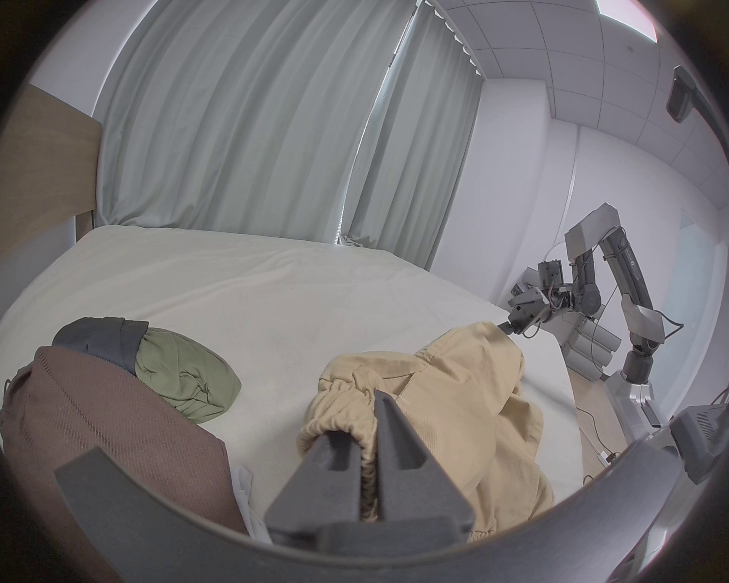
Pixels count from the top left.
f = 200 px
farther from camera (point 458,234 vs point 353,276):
point 458,234
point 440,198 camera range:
1.87 meters
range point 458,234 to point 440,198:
0.45 meters
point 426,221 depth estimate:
1.88 meters
